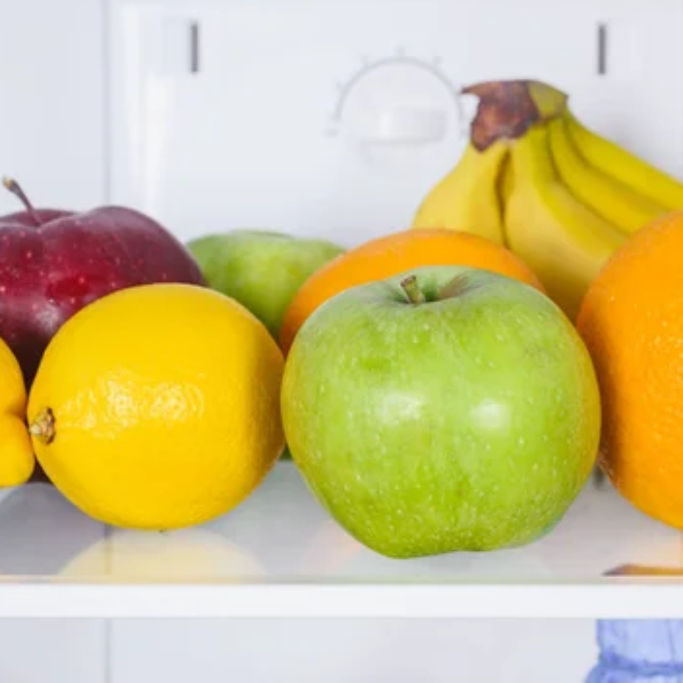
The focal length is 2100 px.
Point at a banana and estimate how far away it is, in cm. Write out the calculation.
Position in the image: (552, 223)
Edge pixels: (517, 140), (577, 314)
Size in the image = √((577 − 517)² + (314 − 140)²) = 184 px
Real size ≈ 5.8 cm
Depth = focal length × real size / size in the image = 2100 × 5.8 / 184 = 66.2 cm
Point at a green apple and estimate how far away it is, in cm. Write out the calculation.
Position in the image: (440, 411)
Edge pixels: (281, 391), (598, 430)
Size in the image = √((598 − 281)² + (430 − 391)²) = 319 px
Real size ≈ 7.7 cm
Depth = focal length × real size / size in the image = 2100 × 7.7 / 319 = 50.7 cm
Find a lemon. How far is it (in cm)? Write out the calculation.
Position in the image: (159, 407)
Edge pixels: (41, 463), (279, 349)
Size in the image = √((279 − 41)² + (463 − 349)²) = 264 px
Real size ≈ 6.7 cm
Depth = focal length × real size / size in the image = 2100 × 6.7 / 264 = 53.3 cm
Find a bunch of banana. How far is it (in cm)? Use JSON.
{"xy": [550, 186], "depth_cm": 67.2}
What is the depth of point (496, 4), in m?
0.733
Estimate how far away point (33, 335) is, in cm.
57.8
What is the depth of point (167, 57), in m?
0.733
